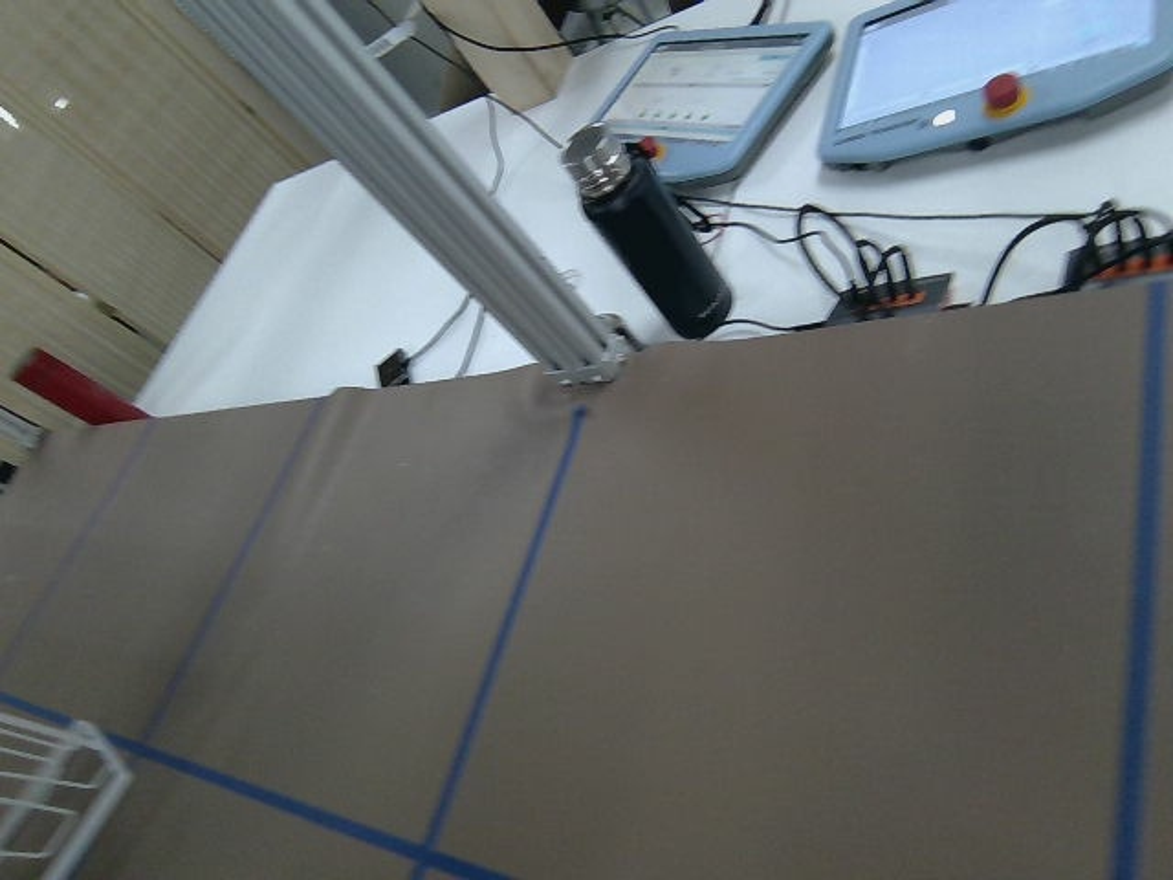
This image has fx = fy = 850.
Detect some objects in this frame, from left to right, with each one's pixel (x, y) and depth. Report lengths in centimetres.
- red object: [41, 373], 131.1 cm
- white wire rack: [59, 785], 84.2 cm
- aluminum profile beam: [301, 52], 50.2 cm
- black thermos bottle: [620, 191], 70.5 cm
- black power strip: [926, 294], 66.7 cm
- red object: [1003, 92], 71.0 cm
- black power strip: [1135, 259], 57.9 cm

